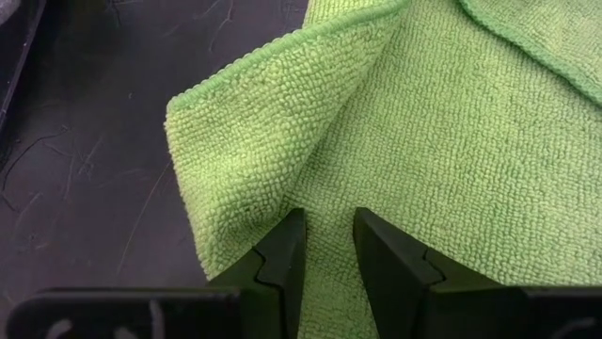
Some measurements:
Question: Tell me the distance from the camera to the spot at [308, 72]. Answer in cm. Use a full sentence.
Answer: Along the camera's viewing axis, the spot at [308, 72] is 10.0 cm out.

Question: Tell me the distance from the camera to the spot at [511, 264]. Answer in cm. Use a full sentence.
Answer: Along the camera's viewing axis, the spot at [511, 264] is 10.0 cm out.

Question: Tell me the distance from the camera to the spot at [328, 60]. Answer in cm. Use a full sentence.
Answer: Along the camera's viewing axis, the spot at [328, 60] is 10.1 cm out.

Question: Tell me the distance from the camera to the spot at [515, 121]. Answer in cm. Use a full sentence.
Answer: Along the camera's viewing axis, the spot at [515, 121] is 11.1 cm out.

